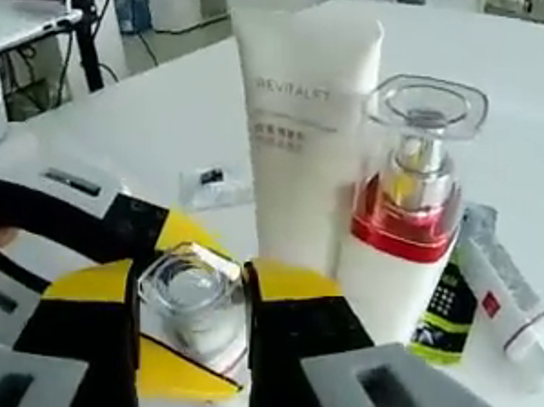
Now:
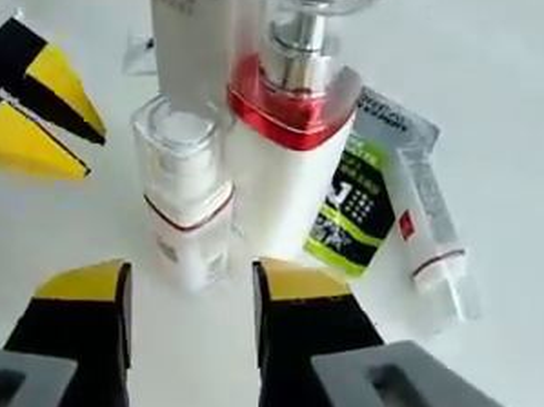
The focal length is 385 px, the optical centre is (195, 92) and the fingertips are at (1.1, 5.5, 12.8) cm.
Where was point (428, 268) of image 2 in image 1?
[518, 337]
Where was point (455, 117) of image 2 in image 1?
[504, 191]
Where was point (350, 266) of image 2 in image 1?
[445, 356]
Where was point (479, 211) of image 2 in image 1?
out of view
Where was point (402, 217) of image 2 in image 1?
[486, 298]
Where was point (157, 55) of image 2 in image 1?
[257, 193]
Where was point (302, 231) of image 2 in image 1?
[408, 336]
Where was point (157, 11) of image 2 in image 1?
[260, 152]
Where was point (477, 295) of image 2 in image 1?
out of view
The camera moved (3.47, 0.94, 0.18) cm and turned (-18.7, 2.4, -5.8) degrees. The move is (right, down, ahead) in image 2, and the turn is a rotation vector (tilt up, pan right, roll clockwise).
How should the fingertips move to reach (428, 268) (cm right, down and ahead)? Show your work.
Match in image 1: (518, 337)
Lens distortion: too large to triangulate
Depth by eye: about 16.2 cm
Right of the camera: about 12.4 cm
Down from the camera: about 9.5 cm
Offset = (right, down, depth) - fingertips = (12.4, 9.5, 16.2) - (1.1, 5.5, 12.8) = (11.3, 4.0, 3.4) cm
Between the fingers? no
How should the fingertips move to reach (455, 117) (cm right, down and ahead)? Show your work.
Match in image 1: (504, 191)
Lens distortion: too large to triangulate
Depth by eye: about 27.8 cm
Right of the camera: about 22.6 cm
Down from the camera: about 2.2 cm
Offset = (right, down, depth) - fingertips = (22.6, 2.2, 27.8) - (1.1, 5.5, 12.8) = (21.5, -3.3, 15.0) cm
Between the fingers? no
